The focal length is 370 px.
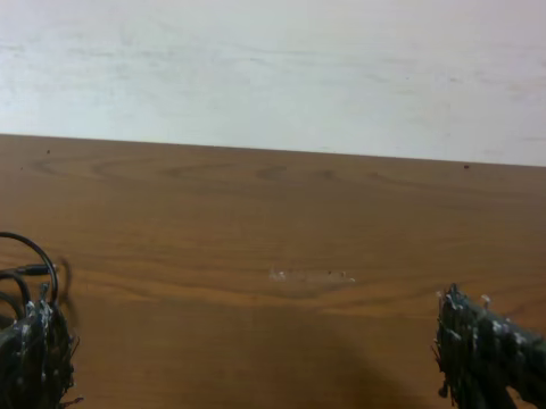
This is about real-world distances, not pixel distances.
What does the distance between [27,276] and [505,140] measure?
27.54 inches

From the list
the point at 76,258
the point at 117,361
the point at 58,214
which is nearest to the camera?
the point at 117,361

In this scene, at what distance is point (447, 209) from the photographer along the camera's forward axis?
1.617 ft

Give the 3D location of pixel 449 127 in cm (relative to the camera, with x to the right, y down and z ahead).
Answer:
(28.3, -12.3, 61.2)

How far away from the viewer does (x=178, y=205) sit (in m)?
0.452

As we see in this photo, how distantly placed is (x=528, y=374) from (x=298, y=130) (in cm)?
55.5

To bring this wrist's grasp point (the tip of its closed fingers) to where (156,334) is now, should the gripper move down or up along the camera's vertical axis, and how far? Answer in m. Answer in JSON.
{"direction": "down", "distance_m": 0.069}

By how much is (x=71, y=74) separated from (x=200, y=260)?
39.1 cm

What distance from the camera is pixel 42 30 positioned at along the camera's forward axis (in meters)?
0.510

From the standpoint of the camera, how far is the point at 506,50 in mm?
556

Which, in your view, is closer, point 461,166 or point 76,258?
point 76,258

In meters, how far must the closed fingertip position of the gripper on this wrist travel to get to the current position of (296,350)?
0.209

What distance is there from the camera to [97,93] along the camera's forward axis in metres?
0.559

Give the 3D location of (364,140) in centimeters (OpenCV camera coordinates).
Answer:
(14.9, -10.5, 61.7)

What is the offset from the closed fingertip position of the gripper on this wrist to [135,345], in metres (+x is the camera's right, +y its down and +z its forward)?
(-0.099, 0.075, 0.182)

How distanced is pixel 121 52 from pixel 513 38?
1.866 ft

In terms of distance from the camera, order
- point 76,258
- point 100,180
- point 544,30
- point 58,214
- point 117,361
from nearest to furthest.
point 117,361 → point 76,258 → point 58,214 → point 100,180 → point 544,30

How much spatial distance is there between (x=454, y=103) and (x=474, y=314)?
1.931 ft

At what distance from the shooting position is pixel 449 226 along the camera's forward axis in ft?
1.502

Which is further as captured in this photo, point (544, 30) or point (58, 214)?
point (544, 30)

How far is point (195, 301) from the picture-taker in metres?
0.320

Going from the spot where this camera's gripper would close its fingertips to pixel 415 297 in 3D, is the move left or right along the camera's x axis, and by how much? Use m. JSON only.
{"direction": "right", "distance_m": 0.138}

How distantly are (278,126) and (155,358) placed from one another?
42.0cm

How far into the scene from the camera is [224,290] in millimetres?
335

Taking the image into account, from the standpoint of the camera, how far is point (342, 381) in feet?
0.882

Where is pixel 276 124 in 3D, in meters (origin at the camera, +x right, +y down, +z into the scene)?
(0.005, -0.129, 0.597)

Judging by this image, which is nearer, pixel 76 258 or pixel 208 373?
pixel 208 373
